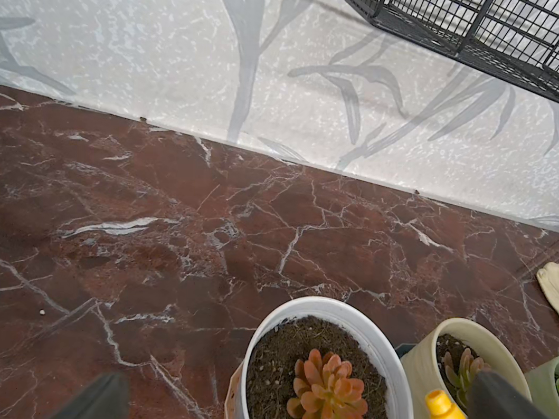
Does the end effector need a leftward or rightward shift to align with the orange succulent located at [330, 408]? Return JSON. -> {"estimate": "right"}
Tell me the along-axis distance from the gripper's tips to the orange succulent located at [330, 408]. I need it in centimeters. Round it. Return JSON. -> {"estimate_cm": 10}
